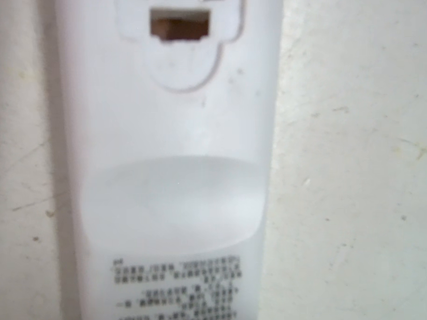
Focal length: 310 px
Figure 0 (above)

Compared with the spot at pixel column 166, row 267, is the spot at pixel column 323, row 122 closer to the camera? no
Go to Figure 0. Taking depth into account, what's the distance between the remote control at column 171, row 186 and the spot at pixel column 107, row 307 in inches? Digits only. 1.2
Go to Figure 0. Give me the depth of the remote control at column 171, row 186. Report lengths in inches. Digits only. 2.7
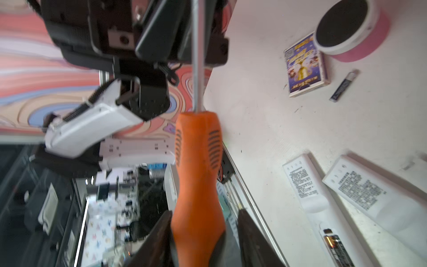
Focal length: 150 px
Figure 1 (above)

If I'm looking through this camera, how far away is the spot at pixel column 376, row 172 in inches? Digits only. 7.6
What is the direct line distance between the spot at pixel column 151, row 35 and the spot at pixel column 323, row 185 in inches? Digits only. 11.6
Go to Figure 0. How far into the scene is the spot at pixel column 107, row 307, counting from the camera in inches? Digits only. 2.7
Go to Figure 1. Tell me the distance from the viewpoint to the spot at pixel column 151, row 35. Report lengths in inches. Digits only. 3.2
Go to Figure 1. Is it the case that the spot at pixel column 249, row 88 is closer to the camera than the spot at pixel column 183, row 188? no
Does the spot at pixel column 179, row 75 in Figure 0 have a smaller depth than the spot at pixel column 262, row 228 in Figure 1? yes
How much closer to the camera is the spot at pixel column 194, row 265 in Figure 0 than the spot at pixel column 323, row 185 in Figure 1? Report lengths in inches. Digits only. 6.4
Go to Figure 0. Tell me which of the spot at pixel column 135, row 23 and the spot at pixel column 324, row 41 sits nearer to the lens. spot at pixel column 135, row 23
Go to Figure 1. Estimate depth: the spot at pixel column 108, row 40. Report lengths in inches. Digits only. 4.0
